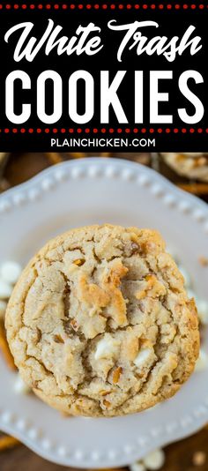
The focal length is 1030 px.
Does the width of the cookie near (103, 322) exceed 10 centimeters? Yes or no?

No

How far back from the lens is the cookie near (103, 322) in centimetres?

The camera is 42.8 centimeters from the cookie near (103, 322).

